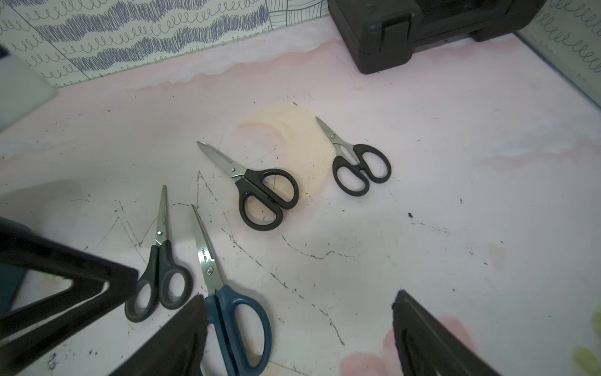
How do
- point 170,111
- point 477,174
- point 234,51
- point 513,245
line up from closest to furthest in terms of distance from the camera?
point 513,245 → point 477,174 → point 170,111 → point 234,51

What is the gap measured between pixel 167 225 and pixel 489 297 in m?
0.311

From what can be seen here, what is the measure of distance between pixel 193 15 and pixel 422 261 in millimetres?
507

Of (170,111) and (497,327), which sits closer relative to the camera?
(497,327)

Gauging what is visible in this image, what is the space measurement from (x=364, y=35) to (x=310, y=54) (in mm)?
108

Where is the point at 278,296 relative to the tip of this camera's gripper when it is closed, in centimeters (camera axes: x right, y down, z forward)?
(-1.8, 4.4, 9.4)

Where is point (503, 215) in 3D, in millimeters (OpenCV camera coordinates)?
(183, 27, 187)

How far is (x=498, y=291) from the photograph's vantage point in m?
0.164

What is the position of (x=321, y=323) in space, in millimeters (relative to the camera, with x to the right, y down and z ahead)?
(20, 108, 174)

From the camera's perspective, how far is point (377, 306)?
173mm

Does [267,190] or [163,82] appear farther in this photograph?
[163,82]

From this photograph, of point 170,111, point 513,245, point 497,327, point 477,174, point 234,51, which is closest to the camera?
point 497,327

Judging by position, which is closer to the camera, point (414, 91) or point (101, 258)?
point (101, 258)

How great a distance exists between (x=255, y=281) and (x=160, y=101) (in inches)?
12.82

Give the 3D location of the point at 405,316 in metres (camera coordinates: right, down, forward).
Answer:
(0.043, 0.050, 0.085)

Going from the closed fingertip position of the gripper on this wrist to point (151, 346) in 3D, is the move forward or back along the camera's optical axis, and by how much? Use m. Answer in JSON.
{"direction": "back", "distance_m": 0.029}

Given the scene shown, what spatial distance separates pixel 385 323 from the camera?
0.547ft

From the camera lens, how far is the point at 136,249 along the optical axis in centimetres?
23.5

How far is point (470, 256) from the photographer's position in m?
0.177

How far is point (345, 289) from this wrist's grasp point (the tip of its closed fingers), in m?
0.102

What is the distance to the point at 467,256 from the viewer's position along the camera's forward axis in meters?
0.178

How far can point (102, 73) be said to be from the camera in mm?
453

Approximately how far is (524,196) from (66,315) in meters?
0.332

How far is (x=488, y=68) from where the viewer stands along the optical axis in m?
0.266

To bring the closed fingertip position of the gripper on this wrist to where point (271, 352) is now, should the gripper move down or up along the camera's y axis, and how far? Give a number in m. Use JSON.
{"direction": "down", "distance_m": 0.078}

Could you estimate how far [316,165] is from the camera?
244 mm

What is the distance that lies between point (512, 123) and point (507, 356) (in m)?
0.208
